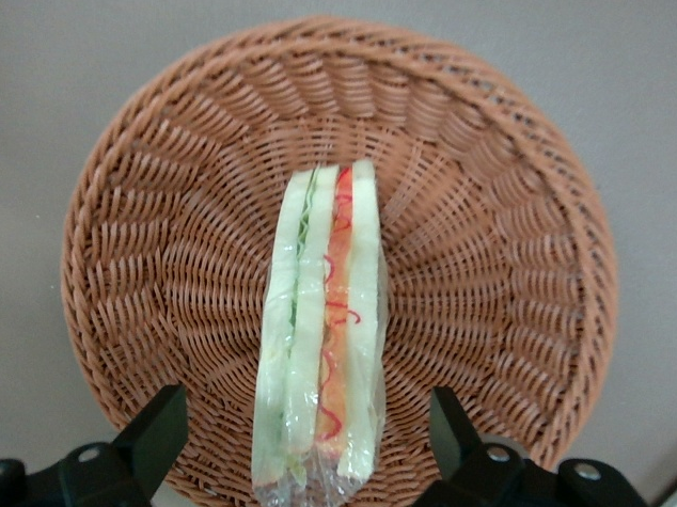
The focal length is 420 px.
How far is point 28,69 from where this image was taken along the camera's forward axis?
0.264 metres

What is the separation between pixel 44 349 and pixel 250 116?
239mm

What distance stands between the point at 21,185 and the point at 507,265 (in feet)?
1.054

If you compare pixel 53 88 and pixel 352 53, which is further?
pixel 53 88

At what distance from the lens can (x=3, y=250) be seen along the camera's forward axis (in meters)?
0.295

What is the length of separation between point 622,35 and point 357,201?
0.171 meters

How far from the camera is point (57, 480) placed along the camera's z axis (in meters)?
0.097

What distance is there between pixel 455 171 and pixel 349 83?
0.251 feet

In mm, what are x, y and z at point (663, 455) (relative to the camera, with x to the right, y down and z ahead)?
(215, 134, 270)

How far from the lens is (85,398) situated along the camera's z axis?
31.5 centimetres

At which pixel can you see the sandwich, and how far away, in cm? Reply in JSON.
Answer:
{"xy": [321, 339], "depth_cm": 16.8}

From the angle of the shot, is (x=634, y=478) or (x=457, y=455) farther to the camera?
(x=634, y=478)

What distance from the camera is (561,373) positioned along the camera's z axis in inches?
8.40

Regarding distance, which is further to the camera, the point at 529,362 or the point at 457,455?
the point at 529,362

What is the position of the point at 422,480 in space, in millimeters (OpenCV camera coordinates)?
(52, 142, 254)

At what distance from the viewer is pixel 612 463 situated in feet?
0.904

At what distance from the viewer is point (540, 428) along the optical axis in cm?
21.8

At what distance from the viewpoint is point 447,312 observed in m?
0.248
